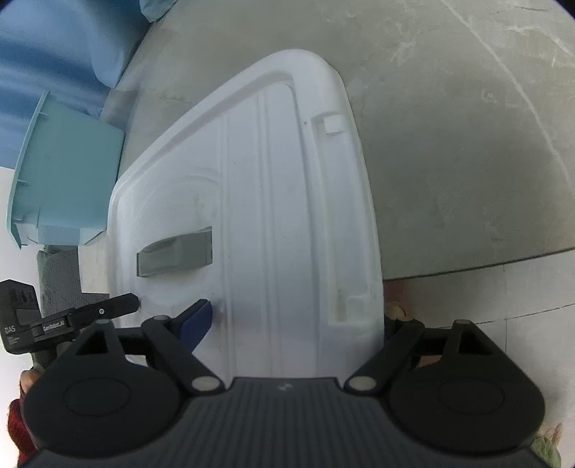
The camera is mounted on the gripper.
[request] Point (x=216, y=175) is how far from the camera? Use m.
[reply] 0.160 meters.
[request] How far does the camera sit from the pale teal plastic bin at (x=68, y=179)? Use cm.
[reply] 28.0 centimeters.
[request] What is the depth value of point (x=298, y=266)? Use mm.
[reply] 120 millimeters.
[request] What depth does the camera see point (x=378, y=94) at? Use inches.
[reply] 4.7 inches.
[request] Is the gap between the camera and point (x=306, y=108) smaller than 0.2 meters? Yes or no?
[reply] Yes.
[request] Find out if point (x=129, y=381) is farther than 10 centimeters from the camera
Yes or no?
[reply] No.
